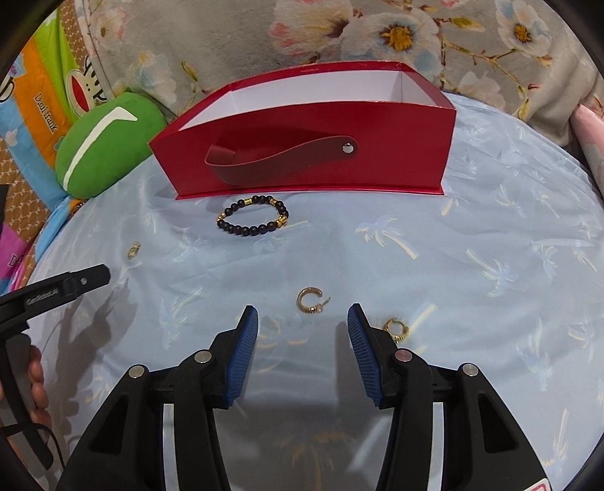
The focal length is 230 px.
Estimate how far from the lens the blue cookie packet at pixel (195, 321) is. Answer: I don't see the blue cookie packet anywhere in the frame.
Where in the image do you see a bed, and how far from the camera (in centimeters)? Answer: (491, 234), 16.0 centimeters
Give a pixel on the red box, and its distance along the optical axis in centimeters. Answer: (396, 150), 18.1 centimeters
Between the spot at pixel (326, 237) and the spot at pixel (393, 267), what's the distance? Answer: Around 5.8 centimeters, point to point.
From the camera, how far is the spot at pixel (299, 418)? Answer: The depth is 10.1 centimeters.
